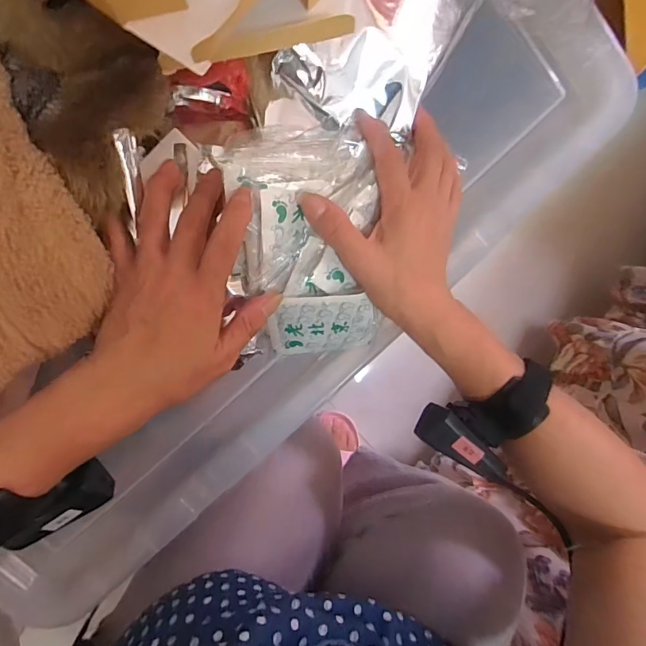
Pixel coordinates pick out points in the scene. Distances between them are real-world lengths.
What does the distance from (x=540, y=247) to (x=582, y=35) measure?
549mm

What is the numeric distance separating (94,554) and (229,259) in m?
0.279

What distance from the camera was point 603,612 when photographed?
28.0cm

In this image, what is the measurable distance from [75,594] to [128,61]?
0.404 metres

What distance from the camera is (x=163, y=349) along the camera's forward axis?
26.5cm

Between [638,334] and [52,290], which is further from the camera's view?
[638,334]

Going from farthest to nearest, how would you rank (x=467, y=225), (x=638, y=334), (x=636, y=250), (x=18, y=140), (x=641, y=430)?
(x=636, y=250) → (x=638, y=334) → (x=641, y=430) → (x=467, y=225) → (x=18, y=140)

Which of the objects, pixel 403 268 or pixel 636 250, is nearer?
pixel 403 268

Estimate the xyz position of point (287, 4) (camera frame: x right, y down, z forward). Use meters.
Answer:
(-0.022, -0.203, 0.283)

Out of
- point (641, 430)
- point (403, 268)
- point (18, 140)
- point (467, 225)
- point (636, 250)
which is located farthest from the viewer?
point (636, 250)

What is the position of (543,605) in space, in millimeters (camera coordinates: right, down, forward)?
(209, 268, 422)

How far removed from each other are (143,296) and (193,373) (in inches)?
2.23

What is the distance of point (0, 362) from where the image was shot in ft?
0.812

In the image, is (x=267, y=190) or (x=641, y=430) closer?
(x=267, y=190)

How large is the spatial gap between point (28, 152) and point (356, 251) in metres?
0.197

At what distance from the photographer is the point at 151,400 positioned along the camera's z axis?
27.1 centimetres

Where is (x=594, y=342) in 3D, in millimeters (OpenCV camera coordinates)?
(372, 27, 609)

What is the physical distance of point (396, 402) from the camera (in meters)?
1.093

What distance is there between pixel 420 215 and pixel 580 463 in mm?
201

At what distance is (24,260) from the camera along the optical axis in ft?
0.773

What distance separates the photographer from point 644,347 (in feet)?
1.803

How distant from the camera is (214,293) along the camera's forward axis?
278 mm

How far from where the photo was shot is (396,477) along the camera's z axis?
51.9 cm
